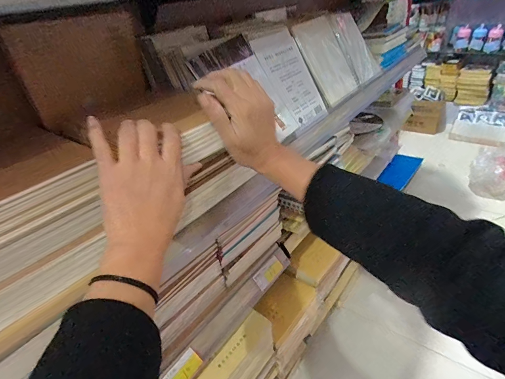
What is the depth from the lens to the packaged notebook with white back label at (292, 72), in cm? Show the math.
Opposite edges: (266, 35), (313, 122)
Real size across the line of sight ≈ 21.0 cm
Size in the image = √((313 - 266)² + (122 - 35)²) = 99 px
Focal length ≈ 300 px
Depth = focal length × real size / size in the image = 300 × 21.0 / 99 = 63.6 cm
